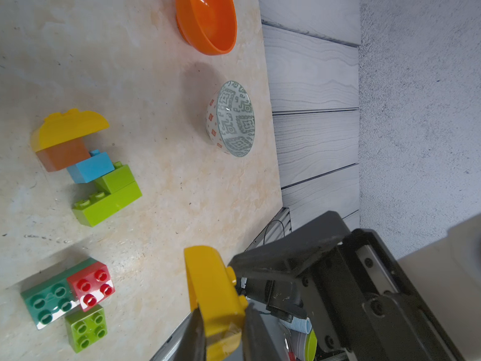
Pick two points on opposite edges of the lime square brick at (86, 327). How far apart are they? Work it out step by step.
Actual size ~ 3.4 cm
Opposite edges: (81, 311), (92, 343)
Apparent size = sqrt((92 - 81)**2 + (343 - 311)**2) = 34 px
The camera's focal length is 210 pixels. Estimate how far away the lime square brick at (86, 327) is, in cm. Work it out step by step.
Depth = focal length * actual size / apparent size = 210 * 3.4 / 34 = 21.0 cm
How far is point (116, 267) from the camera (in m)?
0.257
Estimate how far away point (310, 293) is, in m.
0.154
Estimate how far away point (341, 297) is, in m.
0.141
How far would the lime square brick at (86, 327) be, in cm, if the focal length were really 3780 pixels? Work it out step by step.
Depth = focal length * actual size / apparent size = 3780 * 3.4 / 34 = 378.0 cm
